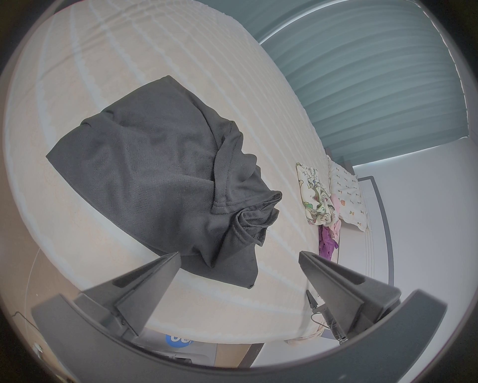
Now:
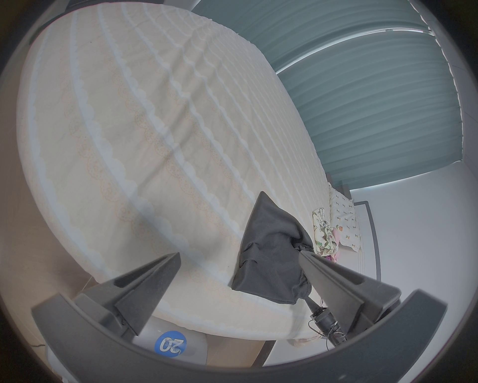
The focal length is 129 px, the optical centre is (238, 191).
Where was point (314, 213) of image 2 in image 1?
[298, 165]
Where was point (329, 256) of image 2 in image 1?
[326, 229]
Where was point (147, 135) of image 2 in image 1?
out of view
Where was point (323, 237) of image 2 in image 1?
[314, 198]
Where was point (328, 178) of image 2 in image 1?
[326, 150]
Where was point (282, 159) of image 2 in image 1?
[232, 81]
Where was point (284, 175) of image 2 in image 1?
[231, 92]
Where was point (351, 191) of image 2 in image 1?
[354, 168]
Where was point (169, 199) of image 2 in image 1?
out of view
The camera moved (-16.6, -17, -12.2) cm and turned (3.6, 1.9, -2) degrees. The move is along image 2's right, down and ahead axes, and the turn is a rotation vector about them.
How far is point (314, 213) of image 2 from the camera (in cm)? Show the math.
Match in image 1: (298, 165)
Lens distortion: too large to triangulate
Estimated depth ≈ 57.7 cm
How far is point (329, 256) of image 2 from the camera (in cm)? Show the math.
Match in image 1: (326, 229)
Lens distortion: too large to triangulate
Estimated depth ≈ 62.0 cm
